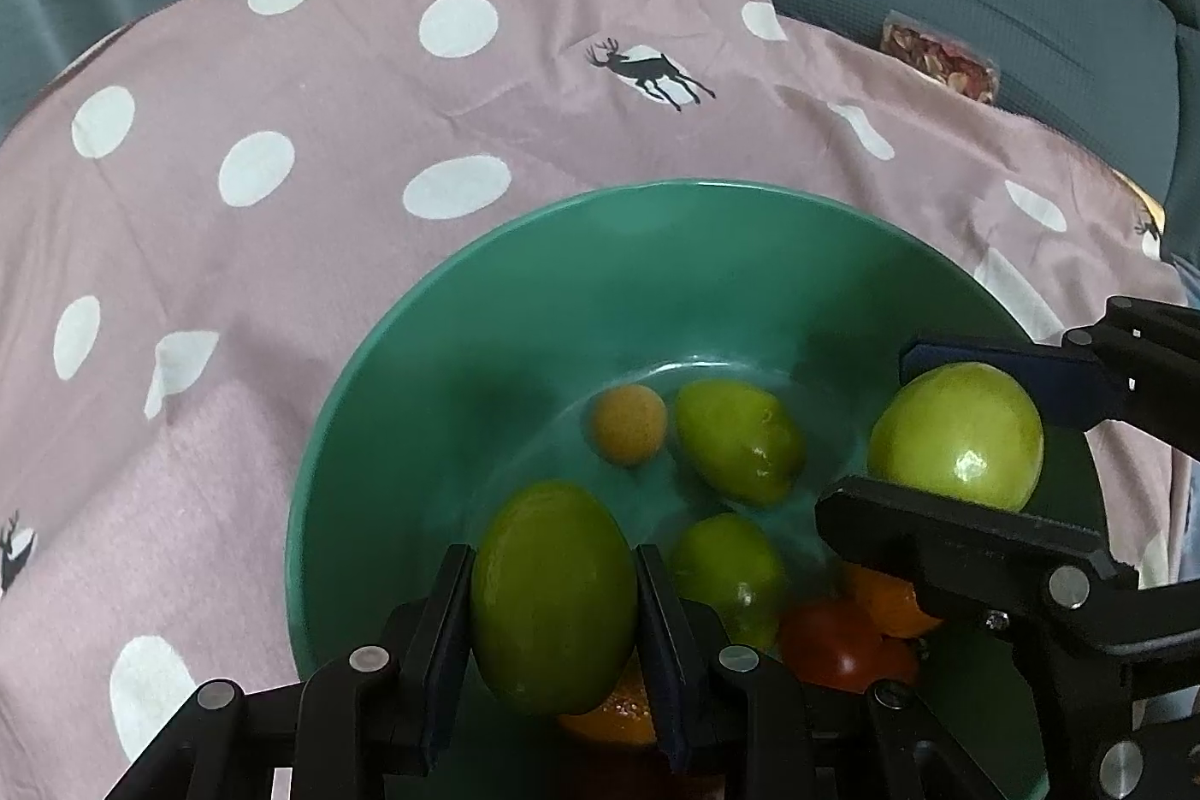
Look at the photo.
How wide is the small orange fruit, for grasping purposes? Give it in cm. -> 2.7 centimetres
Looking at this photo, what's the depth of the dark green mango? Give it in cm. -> 9.3 centimetres
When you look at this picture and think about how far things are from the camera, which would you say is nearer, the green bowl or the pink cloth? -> the green bowl
